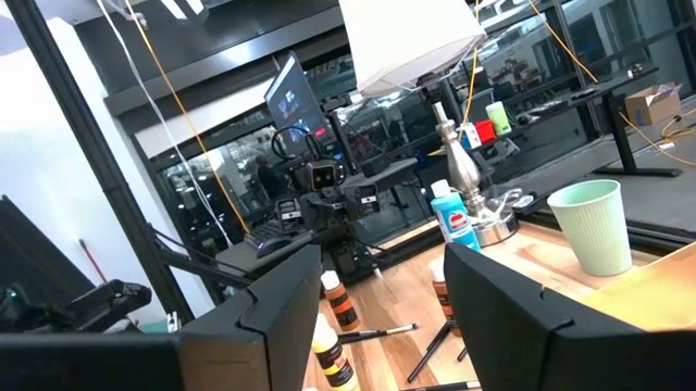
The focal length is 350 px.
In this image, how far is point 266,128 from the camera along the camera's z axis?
3462 mm

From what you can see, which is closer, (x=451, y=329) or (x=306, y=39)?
(x=451, y=329)

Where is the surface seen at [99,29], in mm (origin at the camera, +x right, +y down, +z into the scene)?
(-2271, -1472, 3111)

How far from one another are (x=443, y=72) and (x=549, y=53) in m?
3.76

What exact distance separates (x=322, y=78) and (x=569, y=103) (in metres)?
2.05

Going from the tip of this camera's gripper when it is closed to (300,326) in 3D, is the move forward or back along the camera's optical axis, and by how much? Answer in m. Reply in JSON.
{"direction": "back", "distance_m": 0.029}

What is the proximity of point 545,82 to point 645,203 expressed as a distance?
1881mm

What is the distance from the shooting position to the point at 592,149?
12.908ft

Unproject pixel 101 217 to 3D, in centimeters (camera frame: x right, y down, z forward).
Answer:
(-223.3, 19.5, 309.1)

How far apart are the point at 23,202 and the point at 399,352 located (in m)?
3.82

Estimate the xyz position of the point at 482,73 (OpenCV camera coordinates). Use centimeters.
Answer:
(130.2, -125.8, 362.7)

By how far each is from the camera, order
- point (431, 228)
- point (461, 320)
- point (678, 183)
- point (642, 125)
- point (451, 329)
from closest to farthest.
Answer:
1. point (461, 320)
2. point (451, 329)
3. point (431, 228)
4. point (678, 183)
5. point (642, 125)

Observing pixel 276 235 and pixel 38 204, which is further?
pixel 38 204

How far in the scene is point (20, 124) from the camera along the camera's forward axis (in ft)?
9.58

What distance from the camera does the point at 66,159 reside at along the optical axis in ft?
9.82

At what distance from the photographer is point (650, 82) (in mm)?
3830

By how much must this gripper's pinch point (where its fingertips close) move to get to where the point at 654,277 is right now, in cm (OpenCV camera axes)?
(26.6, 5.7, 21.6)

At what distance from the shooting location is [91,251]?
122.45 inches

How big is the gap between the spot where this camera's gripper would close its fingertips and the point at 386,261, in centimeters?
68.6

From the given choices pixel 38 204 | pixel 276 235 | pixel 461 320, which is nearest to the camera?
pixel 461 320

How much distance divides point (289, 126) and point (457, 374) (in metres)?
1.26

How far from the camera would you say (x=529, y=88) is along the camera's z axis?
3688 mm

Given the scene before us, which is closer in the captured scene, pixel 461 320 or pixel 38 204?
pixel 461 320

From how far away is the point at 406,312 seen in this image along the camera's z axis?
22.13 inches

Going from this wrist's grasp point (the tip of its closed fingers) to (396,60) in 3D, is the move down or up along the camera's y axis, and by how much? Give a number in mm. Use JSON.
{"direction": "up", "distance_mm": 244}

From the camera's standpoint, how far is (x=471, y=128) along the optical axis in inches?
97.06

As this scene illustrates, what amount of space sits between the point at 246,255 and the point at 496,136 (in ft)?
6.34
